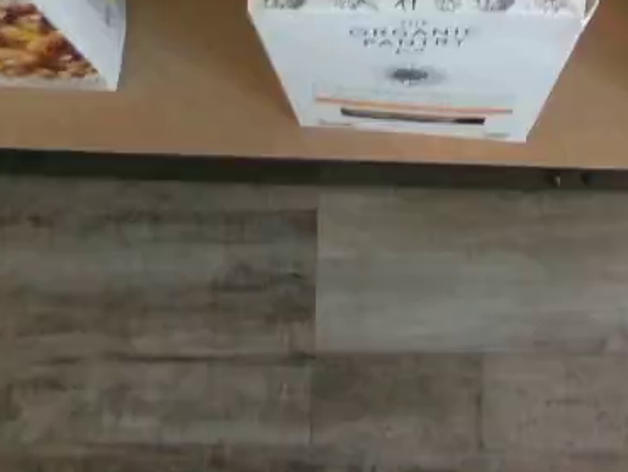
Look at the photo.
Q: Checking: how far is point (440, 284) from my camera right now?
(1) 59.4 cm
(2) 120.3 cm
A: (1)
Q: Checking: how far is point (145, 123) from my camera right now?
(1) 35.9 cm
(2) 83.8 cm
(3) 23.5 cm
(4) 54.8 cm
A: (4)
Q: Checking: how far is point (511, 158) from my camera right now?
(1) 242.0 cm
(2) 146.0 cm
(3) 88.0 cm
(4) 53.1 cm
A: (4)
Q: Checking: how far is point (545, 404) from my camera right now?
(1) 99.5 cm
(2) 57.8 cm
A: (2)
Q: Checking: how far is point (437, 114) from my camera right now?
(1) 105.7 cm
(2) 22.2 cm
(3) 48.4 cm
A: (3)
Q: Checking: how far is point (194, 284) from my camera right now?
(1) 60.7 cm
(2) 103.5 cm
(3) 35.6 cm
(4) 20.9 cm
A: (1)
